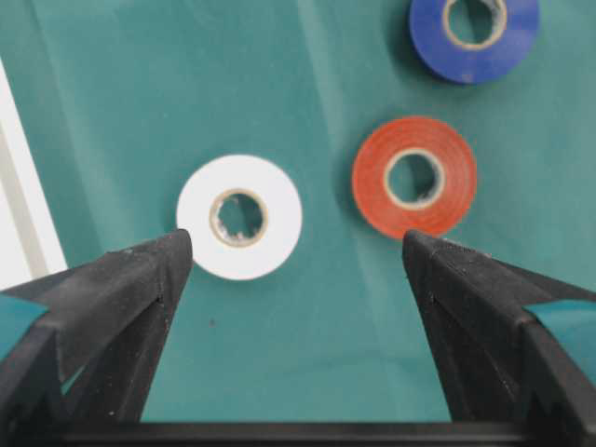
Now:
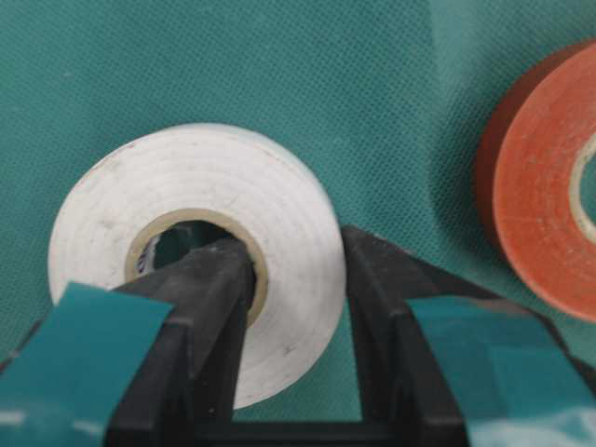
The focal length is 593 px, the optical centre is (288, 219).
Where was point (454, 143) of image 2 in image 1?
[341, 169]
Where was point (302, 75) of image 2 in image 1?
[272, 144]
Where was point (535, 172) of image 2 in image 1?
[369, 177]
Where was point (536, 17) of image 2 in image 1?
[369, 113]
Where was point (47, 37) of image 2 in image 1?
[163, 134]
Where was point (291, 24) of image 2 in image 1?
[266, 123]
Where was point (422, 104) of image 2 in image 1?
[325, 153]
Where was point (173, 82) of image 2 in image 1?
[217, 149]
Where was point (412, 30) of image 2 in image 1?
[317, 122]
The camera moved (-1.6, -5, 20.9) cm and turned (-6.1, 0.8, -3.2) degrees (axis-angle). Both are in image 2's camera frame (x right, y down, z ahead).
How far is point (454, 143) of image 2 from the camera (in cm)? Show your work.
Match in image 1: (341, 169)
Lens distortion: small
Corrected for the turn = (341, 169) rotated by (6.1, -0.8, 3.2) degrees = (338, 108)
Disparity in x = 338 - 454 = -116 px
Pixels from centre = 338 - 288 = 50 px
Depth = (focal length * move right - pixels from centre * move ahead) / disparity = (593 * (-1.6) - 50 * 20.9) / (-116) = (-948.8 - 1045) / (-116) = -1993.8 / (-116) = 17.2 cm
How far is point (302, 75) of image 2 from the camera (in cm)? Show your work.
Match in image 1: (272, 144)
Lens distortion: small
Corrected for the turn = (272, 144) rotated by (6.1, -0.8, 3.2) degrees = (269, 78)
Disparity in x = 269 - 302 = -33 px
Pixels from centre = 269 - 288 = -19 px
Depth = (focal length * move right - pixels from centre * move ahead) / disparity = (593 * (-1.6) - (-19) * 20.9) / (-33) = (-948.8 - (-397.1)) / (-33) = -551.7 / (-33) = 16.7 cm
